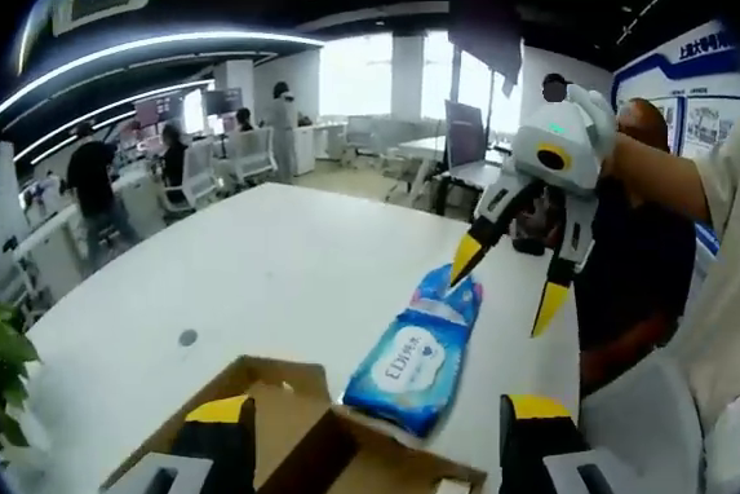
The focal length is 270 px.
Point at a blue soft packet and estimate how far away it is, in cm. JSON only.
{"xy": [407, 378], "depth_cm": 30.4}
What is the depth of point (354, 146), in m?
4.309
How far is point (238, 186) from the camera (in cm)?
274.9
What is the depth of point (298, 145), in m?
3.604
